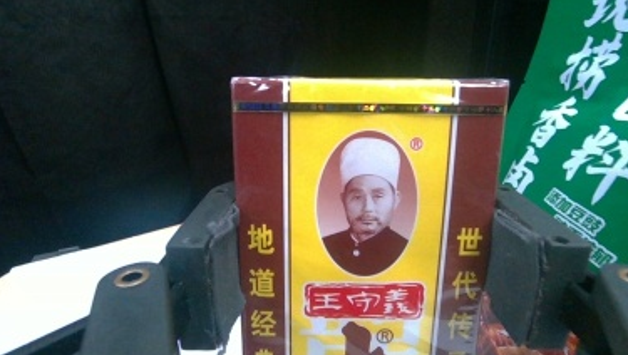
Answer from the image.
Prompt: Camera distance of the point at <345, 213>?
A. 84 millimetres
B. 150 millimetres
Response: A. 84 millimetres

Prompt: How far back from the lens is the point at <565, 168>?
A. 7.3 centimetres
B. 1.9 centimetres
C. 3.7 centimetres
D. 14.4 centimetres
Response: D. 14.4 centimetres

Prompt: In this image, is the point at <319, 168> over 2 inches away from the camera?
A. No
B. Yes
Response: B. Yes

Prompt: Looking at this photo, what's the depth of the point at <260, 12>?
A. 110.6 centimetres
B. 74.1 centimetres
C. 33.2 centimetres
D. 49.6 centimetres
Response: A. 110.6 centimetres

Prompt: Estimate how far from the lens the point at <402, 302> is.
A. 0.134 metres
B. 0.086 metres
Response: B. 0.086 metres

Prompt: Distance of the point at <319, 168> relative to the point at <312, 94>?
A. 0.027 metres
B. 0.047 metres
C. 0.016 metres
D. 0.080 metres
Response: C. 0.016 metres

